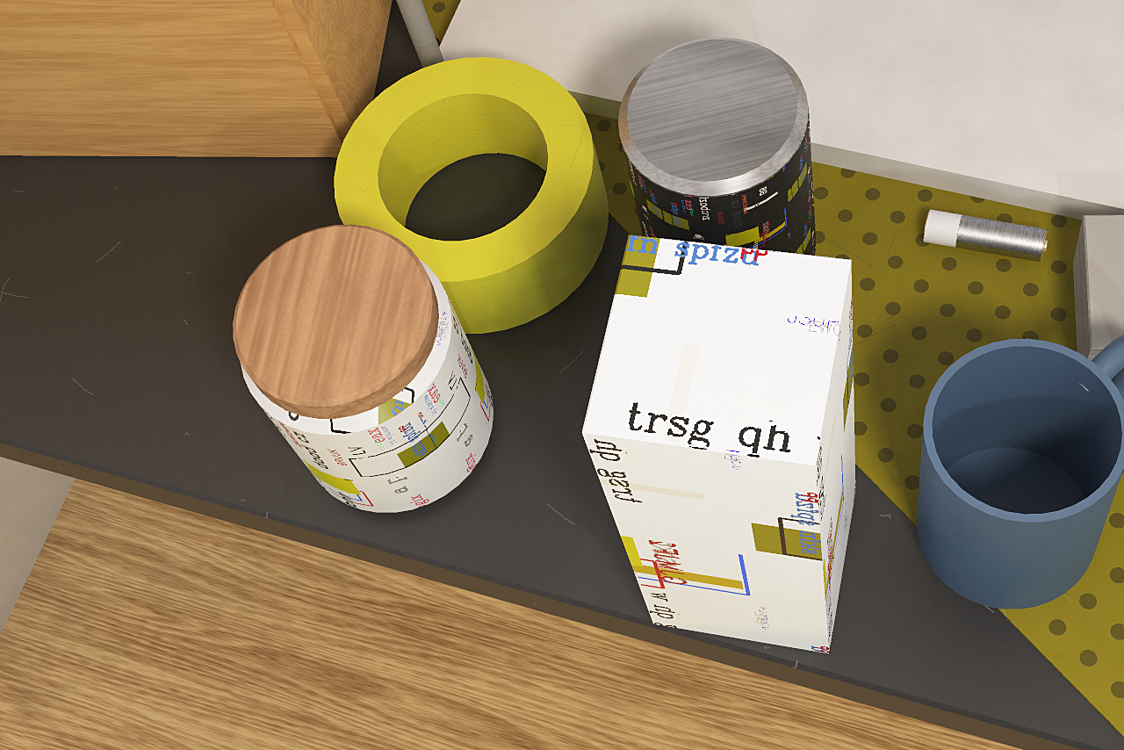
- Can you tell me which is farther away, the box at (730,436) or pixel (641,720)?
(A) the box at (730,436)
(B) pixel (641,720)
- B
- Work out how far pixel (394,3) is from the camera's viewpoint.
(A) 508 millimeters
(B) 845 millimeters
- B
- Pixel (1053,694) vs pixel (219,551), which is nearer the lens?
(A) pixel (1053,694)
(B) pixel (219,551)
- A
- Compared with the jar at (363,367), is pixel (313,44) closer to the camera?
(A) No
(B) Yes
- A
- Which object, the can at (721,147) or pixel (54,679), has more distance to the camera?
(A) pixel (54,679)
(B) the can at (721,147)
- A
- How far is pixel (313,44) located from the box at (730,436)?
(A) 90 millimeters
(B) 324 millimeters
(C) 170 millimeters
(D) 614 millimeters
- B
